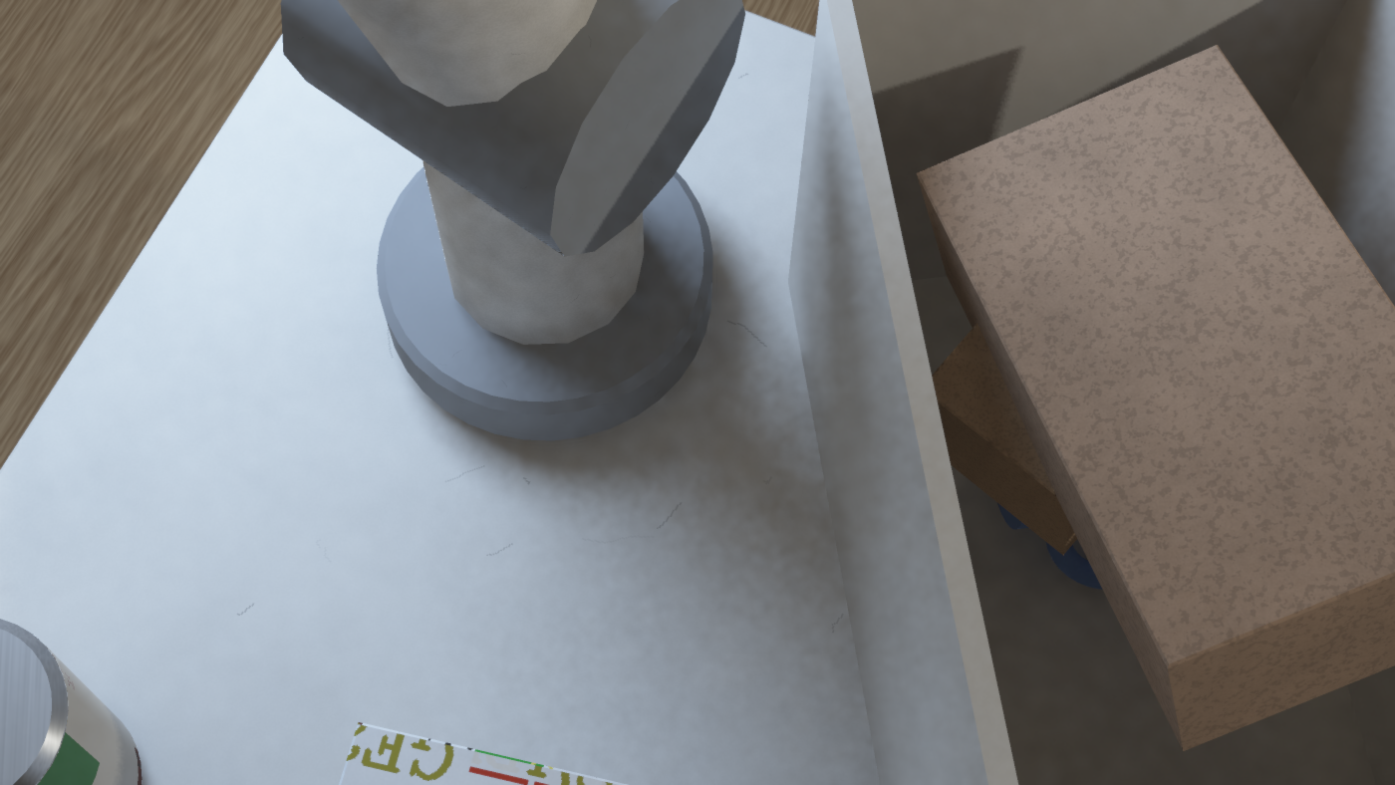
| nearer of the point at (x=421, y=446) and the point at (x=1170, y=81) | The point at (x=1170, y=81). |
| closer: the point at (x=370, y=4) or the point at (x=28, y=670) | The point at (x=370, y=4). |
| depth of the box at pixel (x=1193, y=383) | 57.9 cm. |
| the point at (x=433, y=275) depth value | 81.4 cm. |
| the point at (x=963, y=430) depth (from camera) | 66.2 cm. |
